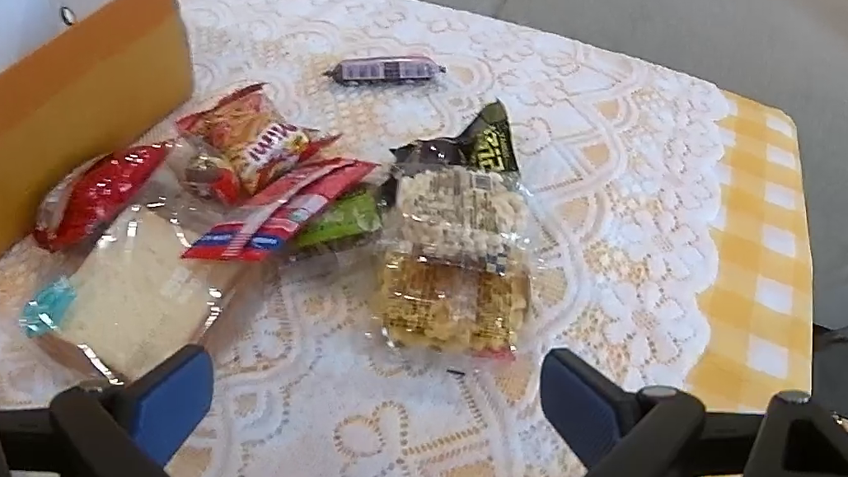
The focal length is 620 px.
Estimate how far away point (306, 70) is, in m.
0.53
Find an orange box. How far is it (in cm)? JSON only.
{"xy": [51, 63], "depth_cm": 36.0}
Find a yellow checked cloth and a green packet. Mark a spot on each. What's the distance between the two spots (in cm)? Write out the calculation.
Yellow checked cloth: pixel (665, 183), depth ≈ 42.5 cm
Green packet: pixel (353, 216), depth ≈ 36.1 cm
Offset across the image ≈ 22.9 cm
Depth offset = 42.5 - 36.1 = 6.4 cm
Distance = √(offset across the image² + depth offset²) = √(22.9² + 6.4²) = 23.8 cm
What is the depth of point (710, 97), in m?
0.51
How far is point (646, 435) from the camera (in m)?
0.08
